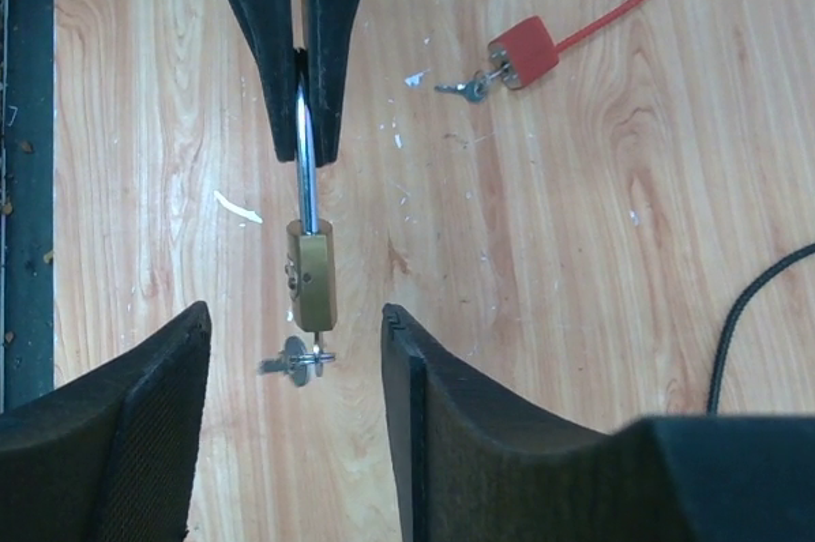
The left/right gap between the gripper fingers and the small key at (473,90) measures 10.0cm right.
